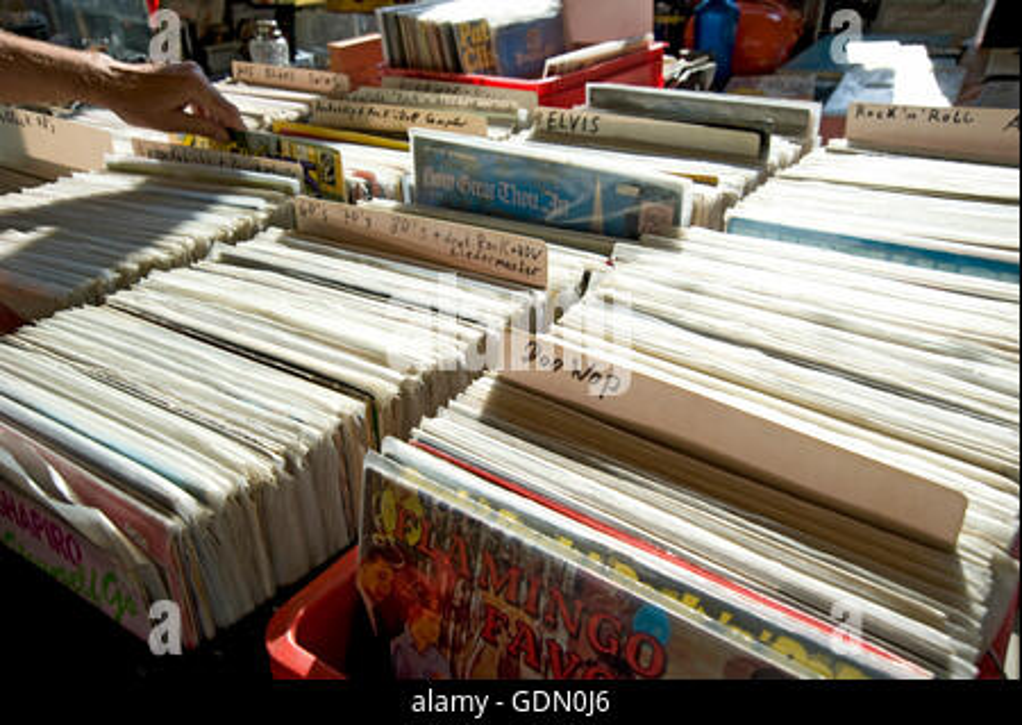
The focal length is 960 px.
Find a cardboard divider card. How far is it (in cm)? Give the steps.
Pixel: (736, 437)
Opposite edges: (509, 351), (959, 523)
Apparent size = sqrt((959 - 509)^2 + (523 - 351)^2) = 482 px
Actual size: about 28.7 cm
Depth = focal length * actual size / apparent size = 960 * 28.7 / 482 = 57.2 cm
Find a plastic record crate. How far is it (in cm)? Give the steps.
Pixel: (564, 82)
Opposite edges: (384, 73), (662, 73)
Apparent size = 662 - 384 = 278 px
Actual size: about 35.1 cm
Depth = focal length * actual size / apparent size = 960 * 35.1 / 278 = 121.2 cm
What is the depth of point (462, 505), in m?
0.57
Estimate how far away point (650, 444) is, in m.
0.61
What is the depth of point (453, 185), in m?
0.86
